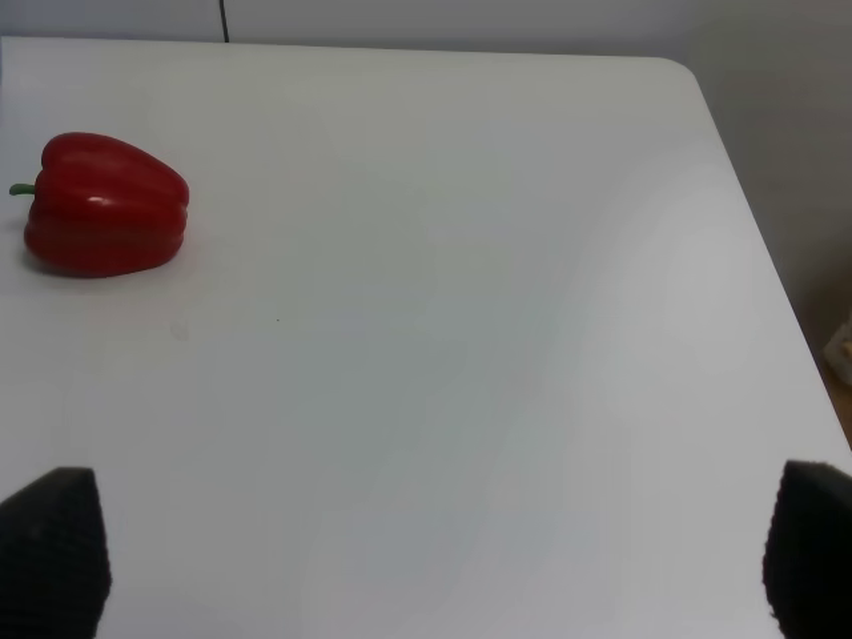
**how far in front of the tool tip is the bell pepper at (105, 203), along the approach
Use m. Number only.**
0.348

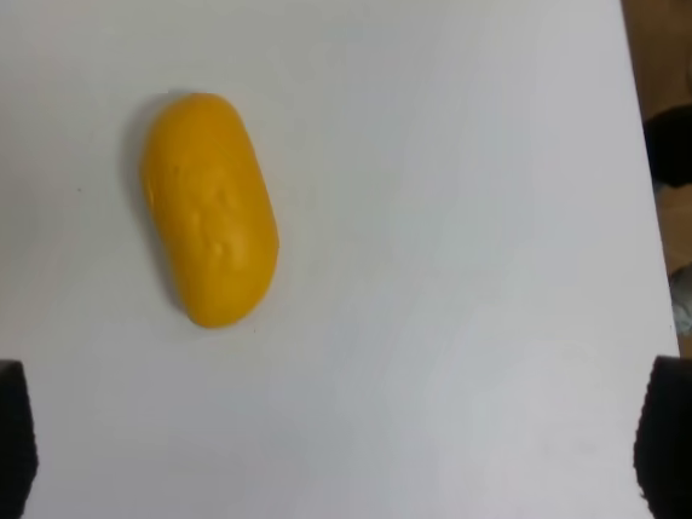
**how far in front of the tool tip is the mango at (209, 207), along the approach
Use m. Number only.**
0.232

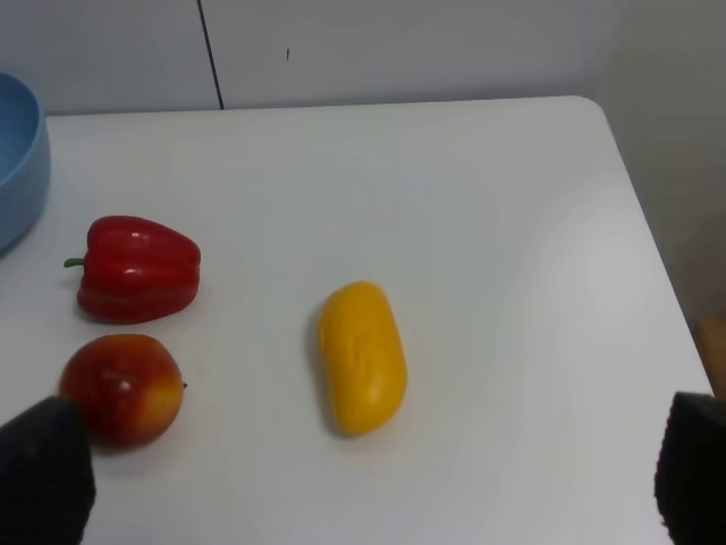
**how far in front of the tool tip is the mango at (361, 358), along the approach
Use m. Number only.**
0.315

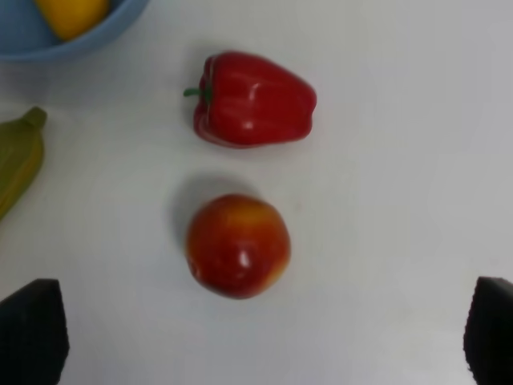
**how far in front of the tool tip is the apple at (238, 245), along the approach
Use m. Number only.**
0.184

